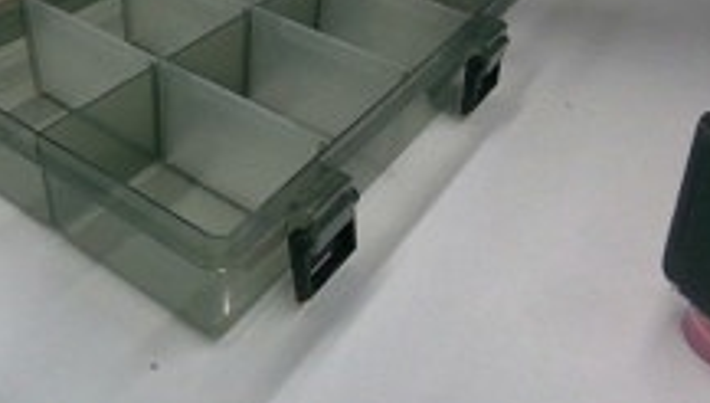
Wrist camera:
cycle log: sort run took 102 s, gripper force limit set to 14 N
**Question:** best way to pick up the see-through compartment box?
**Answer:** Support the base, keep it level

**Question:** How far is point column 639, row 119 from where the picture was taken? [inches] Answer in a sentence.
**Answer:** The depth is 12.0 inches.

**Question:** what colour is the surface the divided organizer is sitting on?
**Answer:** It's white, looking a bit grey in the shadows.

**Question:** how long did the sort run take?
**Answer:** 102 s

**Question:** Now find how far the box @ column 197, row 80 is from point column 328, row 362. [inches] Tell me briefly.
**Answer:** ~3.5 inches

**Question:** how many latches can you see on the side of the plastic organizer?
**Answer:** Two latches are visible.

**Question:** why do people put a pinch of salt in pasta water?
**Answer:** It seasons the pasta as it cooks.

